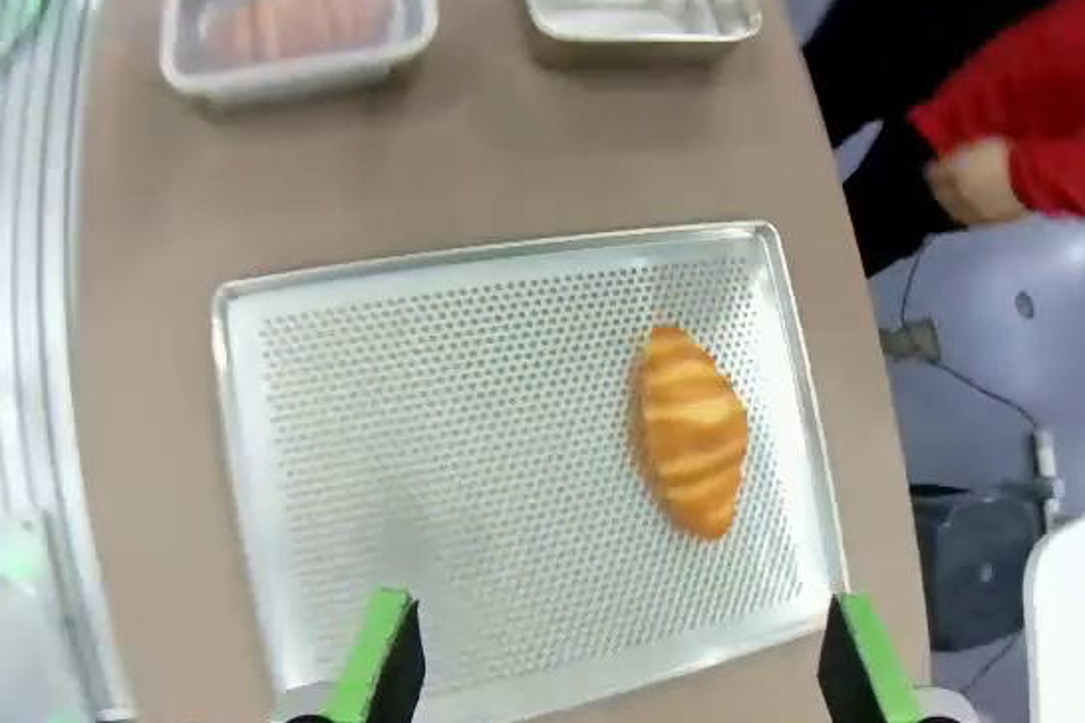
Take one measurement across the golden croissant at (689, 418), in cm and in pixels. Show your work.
Physical size ≈ 13.5 cm
Edge pixels: (689, 332), (689, 533)
Apparent size = 533 - 332 = 201 px
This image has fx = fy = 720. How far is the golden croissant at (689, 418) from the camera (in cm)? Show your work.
Distance = focal length · physical size / apparent size = 720 · 13.5 / 201 = 48.4 cm
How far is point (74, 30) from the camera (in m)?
0.509
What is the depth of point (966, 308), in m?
1.765
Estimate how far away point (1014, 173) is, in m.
0.640
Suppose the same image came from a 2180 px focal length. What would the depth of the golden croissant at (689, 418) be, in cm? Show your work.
Distance = focal length · physical size / apparent size = 2180 · 13.5 / 201 = 146.4 cm
